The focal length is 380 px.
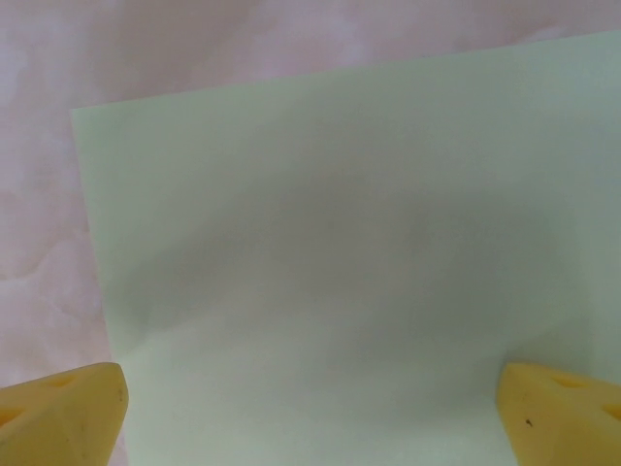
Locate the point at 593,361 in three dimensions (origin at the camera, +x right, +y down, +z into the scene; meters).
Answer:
(0.066, 0.029, 0.089)

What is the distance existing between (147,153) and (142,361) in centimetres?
5.8

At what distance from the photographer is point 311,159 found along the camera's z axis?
9.2cm

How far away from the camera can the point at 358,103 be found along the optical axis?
0.088m

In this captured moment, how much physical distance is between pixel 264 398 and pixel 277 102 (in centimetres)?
7.7

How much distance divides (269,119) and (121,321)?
6.9cm

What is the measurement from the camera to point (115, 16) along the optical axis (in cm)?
9.3

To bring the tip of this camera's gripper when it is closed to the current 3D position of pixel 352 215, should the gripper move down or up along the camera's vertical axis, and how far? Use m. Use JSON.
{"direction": "up", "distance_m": 0.041}

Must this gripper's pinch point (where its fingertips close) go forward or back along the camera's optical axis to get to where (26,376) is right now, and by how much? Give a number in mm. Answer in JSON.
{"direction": "forward", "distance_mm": 21}

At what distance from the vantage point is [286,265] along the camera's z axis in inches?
3.80

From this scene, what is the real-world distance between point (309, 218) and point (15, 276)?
0.088 metres

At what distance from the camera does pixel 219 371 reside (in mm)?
104

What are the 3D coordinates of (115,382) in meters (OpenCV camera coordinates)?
(-0.046, 0.035, 0.090)

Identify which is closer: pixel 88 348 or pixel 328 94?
pixel 328 94

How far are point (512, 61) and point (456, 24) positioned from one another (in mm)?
15

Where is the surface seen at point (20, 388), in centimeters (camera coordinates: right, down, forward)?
(-5.9, 3.1, 7.6)

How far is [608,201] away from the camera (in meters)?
0.083

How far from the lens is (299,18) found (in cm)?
8.7

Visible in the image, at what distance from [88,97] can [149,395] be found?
0.272ft

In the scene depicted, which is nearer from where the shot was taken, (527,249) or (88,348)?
(527,249)

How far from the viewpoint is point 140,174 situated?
99mm

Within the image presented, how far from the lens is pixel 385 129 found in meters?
0.088

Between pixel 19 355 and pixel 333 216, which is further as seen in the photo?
pixel 19 355

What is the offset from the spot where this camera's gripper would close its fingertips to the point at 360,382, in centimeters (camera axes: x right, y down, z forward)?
(1.2, 0.2, 0.5)

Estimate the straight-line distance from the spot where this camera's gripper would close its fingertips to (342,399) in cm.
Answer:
1.2
